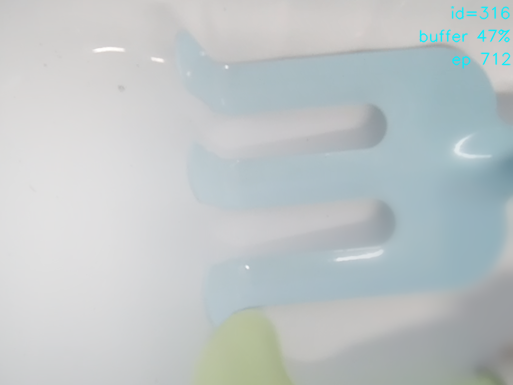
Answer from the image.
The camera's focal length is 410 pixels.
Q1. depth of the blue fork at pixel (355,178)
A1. around 11.0 centimetres

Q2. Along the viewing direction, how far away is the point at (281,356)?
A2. around 10.4 centimetres

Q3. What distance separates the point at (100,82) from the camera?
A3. around 10.7 centimetres

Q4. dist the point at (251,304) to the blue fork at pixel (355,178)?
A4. around 4.2 centimetres

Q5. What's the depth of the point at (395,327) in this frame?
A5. around 11.1 centimetres

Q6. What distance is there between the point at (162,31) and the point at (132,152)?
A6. around 3.2 centimetres

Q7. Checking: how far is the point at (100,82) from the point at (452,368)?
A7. around 12.1 centimetres

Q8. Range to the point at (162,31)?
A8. around 10.9 centimetres

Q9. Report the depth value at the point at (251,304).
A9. around 10.9 centimetres

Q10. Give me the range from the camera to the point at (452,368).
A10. around 11.5 centimetres

